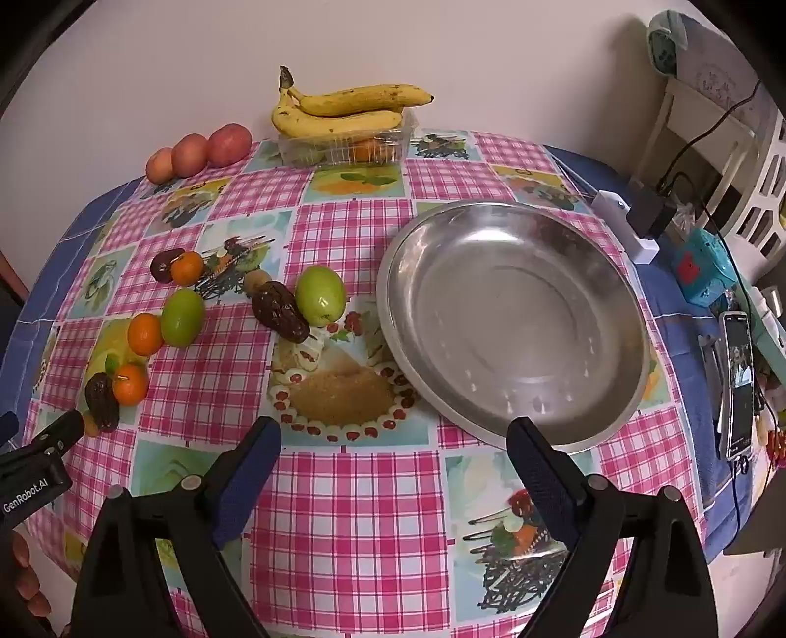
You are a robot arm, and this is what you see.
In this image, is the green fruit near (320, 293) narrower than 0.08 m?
Yes.

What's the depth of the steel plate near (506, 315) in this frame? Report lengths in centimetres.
23.5 cm.

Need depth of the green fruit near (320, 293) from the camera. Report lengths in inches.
8.1 in.

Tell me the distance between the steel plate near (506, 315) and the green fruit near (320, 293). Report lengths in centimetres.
14.7 cm.

